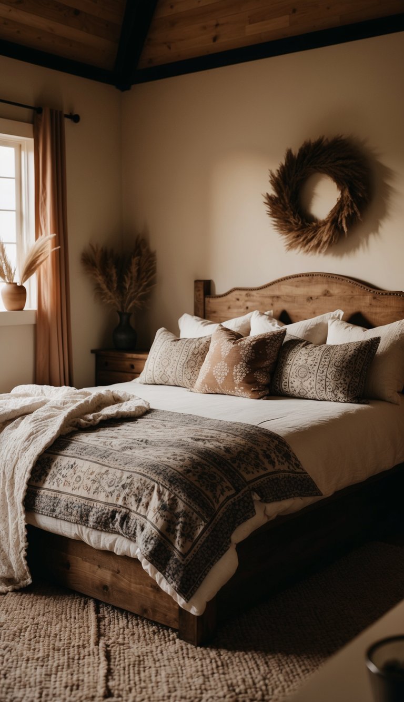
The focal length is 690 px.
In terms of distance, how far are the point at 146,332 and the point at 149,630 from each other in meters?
3.09

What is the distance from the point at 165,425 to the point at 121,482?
581 millimetres

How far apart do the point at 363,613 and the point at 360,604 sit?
7 cm

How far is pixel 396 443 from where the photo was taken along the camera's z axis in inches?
133

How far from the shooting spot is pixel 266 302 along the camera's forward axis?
4492 mm

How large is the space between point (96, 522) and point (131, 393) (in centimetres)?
149

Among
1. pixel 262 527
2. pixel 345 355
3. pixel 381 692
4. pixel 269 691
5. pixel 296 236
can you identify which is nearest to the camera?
pixel 381 692

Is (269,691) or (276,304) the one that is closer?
(269,691)

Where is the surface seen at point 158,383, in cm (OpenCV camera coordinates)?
(-26, 20, 416)

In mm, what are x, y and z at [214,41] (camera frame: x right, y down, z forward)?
(85, -2043, 4586)

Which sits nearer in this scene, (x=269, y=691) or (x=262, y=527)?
(x=269, y=691)

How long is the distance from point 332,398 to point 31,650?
1.84 meters

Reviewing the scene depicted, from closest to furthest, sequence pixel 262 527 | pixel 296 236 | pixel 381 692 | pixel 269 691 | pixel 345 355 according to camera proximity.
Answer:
pixel 381 692
pixel 269 691
pixel 262 527
pixel 345 355
pixel 296 236

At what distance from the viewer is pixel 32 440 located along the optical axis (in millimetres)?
2840

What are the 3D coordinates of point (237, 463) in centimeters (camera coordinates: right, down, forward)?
(13, 42, 258)

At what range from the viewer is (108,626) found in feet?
8.15

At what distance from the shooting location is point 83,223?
4.97 meters

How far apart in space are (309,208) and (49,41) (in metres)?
2.02

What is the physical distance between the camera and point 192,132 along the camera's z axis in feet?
16.0

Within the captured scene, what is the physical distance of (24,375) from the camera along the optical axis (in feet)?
15.1

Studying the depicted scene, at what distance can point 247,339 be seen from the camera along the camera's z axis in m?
3.71

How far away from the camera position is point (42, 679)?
7.09ft

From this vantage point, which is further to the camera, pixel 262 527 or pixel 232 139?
pixel 232 139
